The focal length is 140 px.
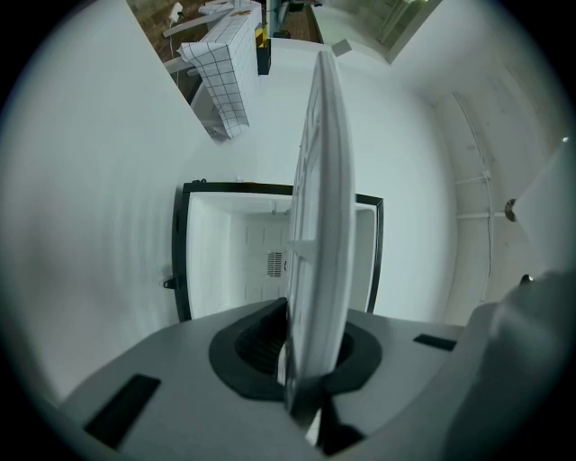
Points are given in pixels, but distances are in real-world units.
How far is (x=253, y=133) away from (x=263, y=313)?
3.295 feet

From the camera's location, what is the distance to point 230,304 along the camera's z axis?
1.029ft

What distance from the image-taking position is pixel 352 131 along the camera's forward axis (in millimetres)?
899

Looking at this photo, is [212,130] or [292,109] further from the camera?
[292,109]

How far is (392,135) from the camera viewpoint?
37.45 inches

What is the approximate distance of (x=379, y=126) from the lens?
93.4cm

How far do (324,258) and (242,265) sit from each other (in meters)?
0.307

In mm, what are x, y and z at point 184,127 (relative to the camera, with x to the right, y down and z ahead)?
(-243, -244, 228)

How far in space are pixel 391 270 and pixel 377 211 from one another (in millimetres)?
950

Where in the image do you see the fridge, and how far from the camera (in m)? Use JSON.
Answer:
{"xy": [235, 252], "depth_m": 0.318}

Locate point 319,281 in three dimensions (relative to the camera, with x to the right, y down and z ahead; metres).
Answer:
(0.012, 0.019, 0.049)

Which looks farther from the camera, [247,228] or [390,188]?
[390,188]

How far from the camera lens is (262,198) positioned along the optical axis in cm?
23.9

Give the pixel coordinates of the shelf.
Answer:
[323,179]

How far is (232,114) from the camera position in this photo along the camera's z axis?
0.604 m

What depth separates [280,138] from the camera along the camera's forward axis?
2.620ft

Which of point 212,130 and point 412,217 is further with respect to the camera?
point 412,217

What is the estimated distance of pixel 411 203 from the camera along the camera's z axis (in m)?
0.954

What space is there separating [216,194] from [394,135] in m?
1.620
